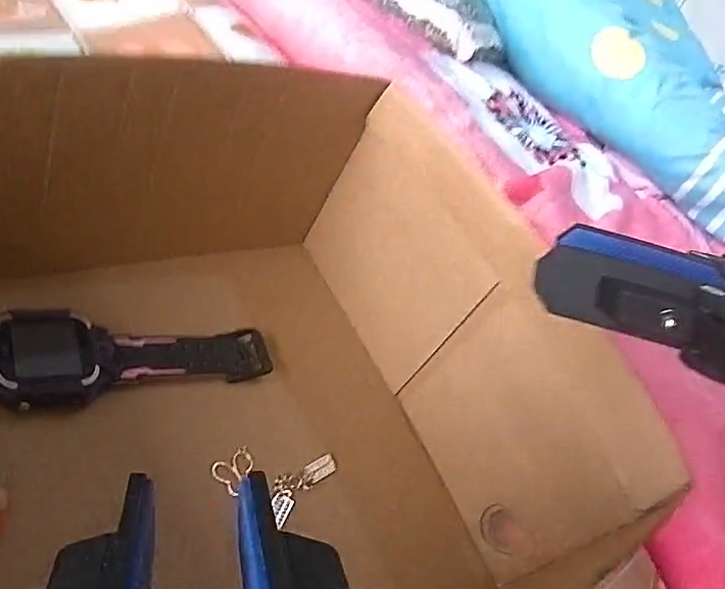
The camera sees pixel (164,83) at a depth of 22.1 cm.
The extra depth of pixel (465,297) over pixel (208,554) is 6.0 cm.
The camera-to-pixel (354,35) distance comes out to 50.3 cm.
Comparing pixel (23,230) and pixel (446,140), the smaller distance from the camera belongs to pixel (23,230).
